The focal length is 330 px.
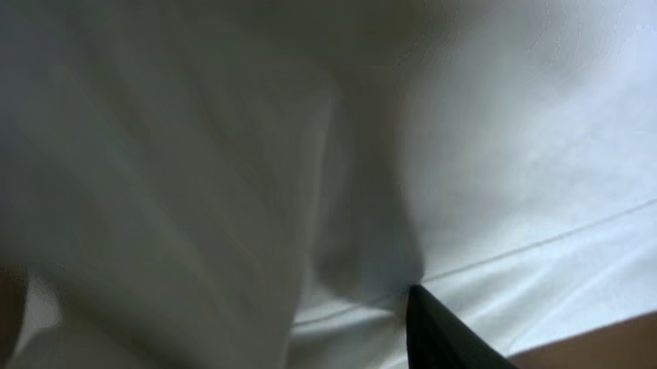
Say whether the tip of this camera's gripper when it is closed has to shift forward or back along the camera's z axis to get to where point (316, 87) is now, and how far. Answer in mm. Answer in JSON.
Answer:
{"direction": "back", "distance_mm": 20}

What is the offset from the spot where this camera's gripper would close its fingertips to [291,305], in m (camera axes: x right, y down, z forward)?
(-0.011, 0.002, 0.003)

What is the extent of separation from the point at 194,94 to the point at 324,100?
0.094 ft

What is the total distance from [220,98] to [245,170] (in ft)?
0.057

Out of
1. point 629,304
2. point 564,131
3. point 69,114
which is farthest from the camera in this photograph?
point 629,304

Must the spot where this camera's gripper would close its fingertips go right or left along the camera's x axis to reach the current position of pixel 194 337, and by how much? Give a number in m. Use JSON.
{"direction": "left", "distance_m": 0.039}

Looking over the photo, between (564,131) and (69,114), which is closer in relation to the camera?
(69,114)

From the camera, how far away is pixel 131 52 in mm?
67

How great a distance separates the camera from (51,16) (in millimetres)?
62

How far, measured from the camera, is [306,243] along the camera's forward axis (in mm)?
91

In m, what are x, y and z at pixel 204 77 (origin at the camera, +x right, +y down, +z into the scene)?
(-0.027, -0.023, 0.071)

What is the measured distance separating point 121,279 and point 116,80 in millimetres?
50

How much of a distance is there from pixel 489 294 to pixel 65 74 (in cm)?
12.9

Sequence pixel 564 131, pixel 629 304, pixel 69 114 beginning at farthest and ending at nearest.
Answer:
pixel 629 304 → pixel 564 131 → pixel 69 114

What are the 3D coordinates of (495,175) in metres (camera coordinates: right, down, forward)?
(0.046, -0.003, 0.093)

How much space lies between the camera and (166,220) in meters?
0.082

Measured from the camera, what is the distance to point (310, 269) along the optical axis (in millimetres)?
94

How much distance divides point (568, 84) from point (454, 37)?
0.116 feet

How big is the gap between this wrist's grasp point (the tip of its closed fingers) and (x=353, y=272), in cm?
1.1

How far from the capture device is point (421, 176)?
0.089 m

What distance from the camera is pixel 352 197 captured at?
88mm

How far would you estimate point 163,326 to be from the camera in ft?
0.306

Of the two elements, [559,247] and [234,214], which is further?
[559,247]

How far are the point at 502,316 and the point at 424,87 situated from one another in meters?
0.087

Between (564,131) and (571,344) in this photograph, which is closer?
(564,131)

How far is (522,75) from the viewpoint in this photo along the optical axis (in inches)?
3.26

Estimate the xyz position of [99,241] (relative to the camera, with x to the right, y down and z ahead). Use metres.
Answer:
(-0.057, 0.014, 0.081)
